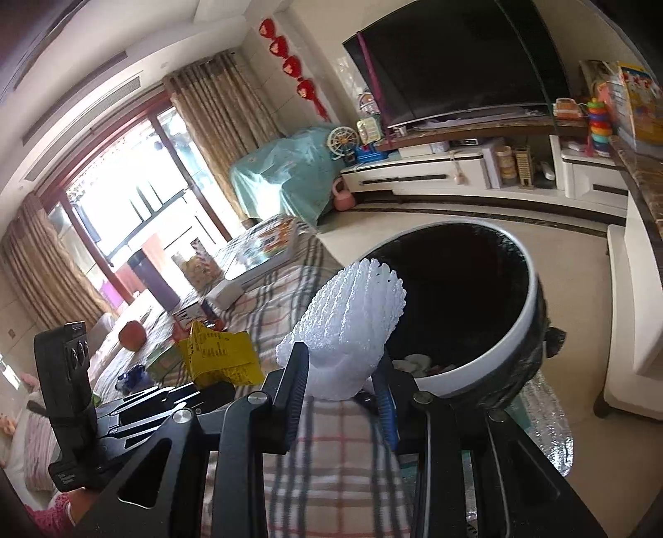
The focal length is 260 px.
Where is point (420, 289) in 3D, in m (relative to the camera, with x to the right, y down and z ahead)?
(0.105, 0.007, 0.310)

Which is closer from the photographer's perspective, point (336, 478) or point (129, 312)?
point (336, 478)

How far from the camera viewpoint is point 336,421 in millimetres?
178

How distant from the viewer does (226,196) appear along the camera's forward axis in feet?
7.658

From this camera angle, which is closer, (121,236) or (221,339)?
(221,339)

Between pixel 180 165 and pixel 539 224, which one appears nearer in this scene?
pixel 539 224

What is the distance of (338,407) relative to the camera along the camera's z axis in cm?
18.8

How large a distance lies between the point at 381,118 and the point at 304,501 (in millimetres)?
1794

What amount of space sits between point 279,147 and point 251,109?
81.3cm

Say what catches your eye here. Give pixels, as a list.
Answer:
- foam net (352, 330)

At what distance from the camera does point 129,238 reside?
2902 millimetres

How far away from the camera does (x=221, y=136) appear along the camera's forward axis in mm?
2122

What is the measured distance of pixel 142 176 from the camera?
9.090 ft

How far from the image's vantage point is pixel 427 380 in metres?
0.139

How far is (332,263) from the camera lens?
1.378 ft

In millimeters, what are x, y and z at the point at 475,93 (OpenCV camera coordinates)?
(697, -958, 865)

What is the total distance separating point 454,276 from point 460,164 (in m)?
1.113

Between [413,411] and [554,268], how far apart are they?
3.185 feet
